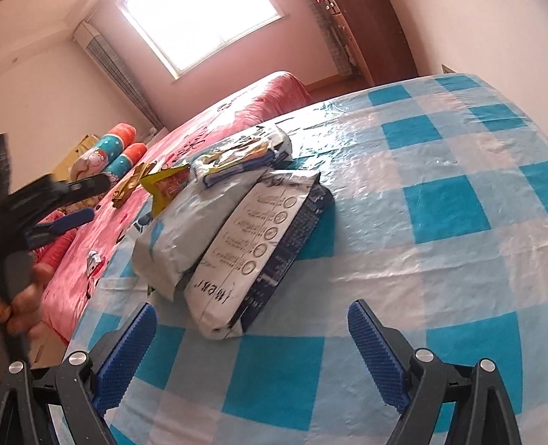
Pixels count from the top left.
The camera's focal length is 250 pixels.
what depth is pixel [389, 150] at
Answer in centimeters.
21.6 centimeters
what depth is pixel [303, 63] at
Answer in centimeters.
220.7 centimeters
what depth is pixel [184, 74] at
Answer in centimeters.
244.0 centimeters
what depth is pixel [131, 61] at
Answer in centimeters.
229.7 centimeters
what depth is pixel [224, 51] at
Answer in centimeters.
222.5 centimeters
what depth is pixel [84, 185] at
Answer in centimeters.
16.8 centimeters
